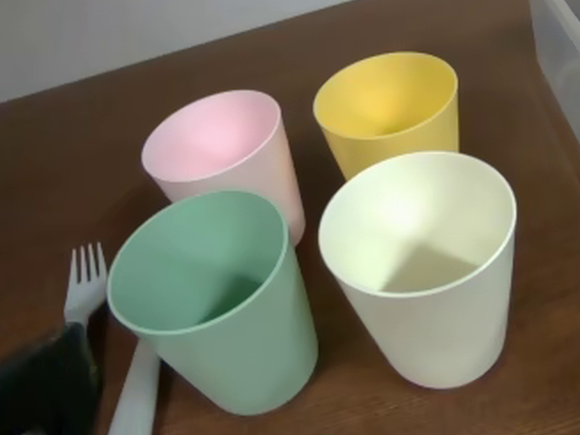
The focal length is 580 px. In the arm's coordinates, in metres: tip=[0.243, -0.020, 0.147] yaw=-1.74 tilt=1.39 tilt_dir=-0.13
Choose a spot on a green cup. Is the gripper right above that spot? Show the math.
Green cup: pixel (207, 296)
Going straight down, the gripper lands: below the picture
Gap right in the picture ≈ -0.116 m
Gap up in the picture ≈ 0.130 m
Picture right, in the arm's axes = (cos(yaw), sin(yaw)) = (cos(-1.74), sin(-1.74)) = (-0.168, -0.986)
Picture up, in the arm's axes = (-sin(yaw), cos(yaw)) = (0.986, -0.168)
Move = gap right × picture right + gap up × picture up = -0.116 × (-0.168, -0.986) + 0.130 × (0.986, -0.168) = (0.148, 0.093) m
Target = tip + move = (0.243, -0.020) + (0.148, 0.093) = (0.391, 0.073) m
Length of the move = √(0.148² + 0.093²) = 0.175 m
Lined up (within 0.02 m)? 0.175 ≥ 0.02, so no
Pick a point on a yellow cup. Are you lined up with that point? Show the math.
Yellow cup: pixel (384, 108)
Going straight down, the gripper lands: below the picture
Gap right in the picture ≈ -0.018 m
Gap up in the picture ≈ 0.228 m
Picture right, in the arm's axes = (cos(yaw), sin(yaw)) = (cos(-1.74), sin(-1.74)) = (-0.168, -0.986)
Picture up, in the arm's axes = (-sin(yaw), cos(yaw)) = (0.986, -0.168)
Move = gap right × picture right + gap up × picture up = -0.018 × (-0.168, -0.986) + 0.228 × (0.986, -0.168) = (0.228, -0.021) m
Target = tip + move = (0.243, -0.020) + (0.228, -0.021) = (0.471, -0.041) m
Length of the move = √(0.228² + (-0.021)²) = 0.229 m
Lined up (within 0.02 m)? 0.229 ≥ 0.02, so no
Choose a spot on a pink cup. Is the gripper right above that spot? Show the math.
Pink cup: pixel (216, 149)
Going straight down, the gripper lands: below the picture
Gap right in the picture ≈ -0.119 m
Gap up in the picture ≈ 0.216 m
Picture right, in the arm's axes = (cos(yaw), sin(yaw)) = (cos(-1.74), sin(-1.74)) = (-0.168, -0.986)
Picture up, in the arm's axes = (-sin(yaw), cos(yaw)) = (0.986, -0.168)
Move = gap right × picture right + gap up × picture up = -0.119 × (-0.168, -0.986) + 0.216 × (0.986, -0.168) = (0.233, 0.081) m
Target = tip + move = (0.243, -0.020) + (0.233, 0.081) = (0.476, 0.061) m
Length of the move = √(0.233² + 0.081²) = 0.247 m
Lined up (within 0.02 m)? 0.247 ≥ 0.02, so no
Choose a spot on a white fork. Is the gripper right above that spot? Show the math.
White fork: pixel (85, 296)
Going straight down, the gripper lands: below the picture
Gap right in the picture ≈ -0.212 m
Gap up in the picture ≈ 0.164 m
Picture right, in the arm's axes = (cos(yaw), sin(yaw)) = (cos(-1.74), sin(-1.74)) = (-0.168, -0.986)
Picture up, in the arm's axes = (-sin(yaw), cos(yaw)) = (0.986, -0.168)
Move = gap right × picture right + gap up × picture up = -0.212 × (-0.168, -0.986) + 0.164 × (0.986, -0.168) = (0.197, 0.181) m
Target = tip + move = (0.243, -0.020) + (0.197, 0.181) = (0.440, 0.161) m
Length of the move = √(0.197² + 0.181²) = 0.268 m
Lined up (within 0.02 m)? 0.268 ≥ 0.02, so no
